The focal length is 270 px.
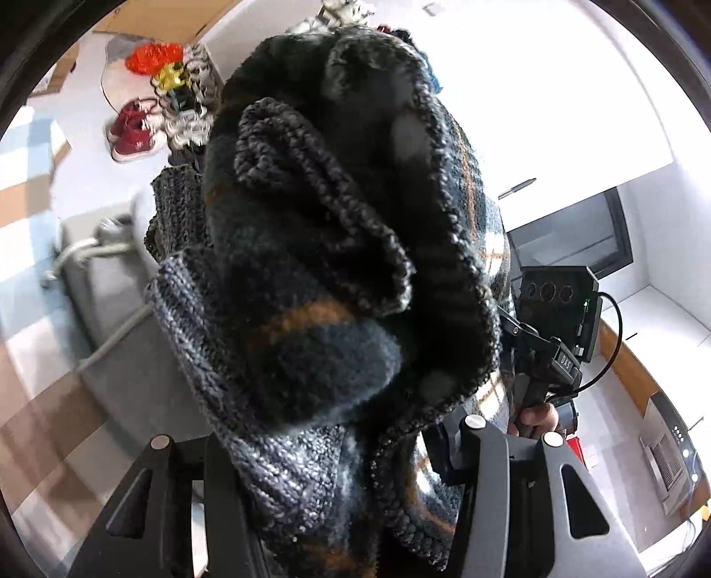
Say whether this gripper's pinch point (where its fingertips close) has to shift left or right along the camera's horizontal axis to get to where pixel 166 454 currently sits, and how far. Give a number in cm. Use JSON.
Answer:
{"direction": "left", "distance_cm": 5.8}

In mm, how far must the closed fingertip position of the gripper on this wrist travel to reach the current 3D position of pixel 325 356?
79

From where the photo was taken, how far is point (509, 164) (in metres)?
0.88

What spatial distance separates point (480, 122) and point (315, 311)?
1.19 meters

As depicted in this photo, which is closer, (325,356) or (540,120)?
(325,356)

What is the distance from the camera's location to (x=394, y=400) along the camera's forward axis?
0.07 meters

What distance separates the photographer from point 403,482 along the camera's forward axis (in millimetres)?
66

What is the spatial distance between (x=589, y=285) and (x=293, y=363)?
0.23 meters

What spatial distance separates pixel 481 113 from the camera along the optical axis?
32.53 inches

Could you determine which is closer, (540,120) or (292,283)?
(292,283)

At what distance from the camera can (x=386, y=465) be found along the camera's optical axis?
6.7 centimetres

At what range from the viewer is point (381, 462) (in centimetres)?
6.7

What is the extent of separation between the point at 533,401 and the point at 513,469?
5.88 inches

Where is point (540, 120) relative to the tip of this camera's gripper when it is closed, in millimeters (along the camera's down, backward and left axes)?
(-791, -617, -762)

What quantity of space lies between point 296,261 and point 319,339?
0.056 feet

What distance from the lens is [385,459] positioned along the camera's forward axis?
0.221ft

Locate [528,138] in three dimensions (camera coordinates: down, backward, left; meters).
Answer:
(-0.670, -0.805, -0.705)

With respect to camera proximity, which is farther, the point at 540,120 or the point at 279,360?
the point at 540,120

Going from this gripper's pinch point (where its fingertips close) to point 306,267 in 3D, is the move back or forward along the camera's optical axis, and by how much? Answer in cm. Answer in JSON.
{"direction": "back", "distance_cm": 7.4}

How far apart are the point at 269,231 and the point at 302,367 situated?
0.097 feet

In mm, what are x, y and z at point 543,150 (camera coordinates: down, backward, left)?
(-628, -802, -772)

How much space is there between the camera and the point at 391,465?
67 millimetres

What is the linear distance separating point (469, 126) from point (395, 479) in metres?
1.19

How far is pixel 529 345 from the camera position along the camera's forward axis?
0.17 m

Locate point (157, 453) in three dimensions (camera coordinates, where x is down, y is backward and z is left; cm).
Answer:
(4.7, -5.8, 6.3)
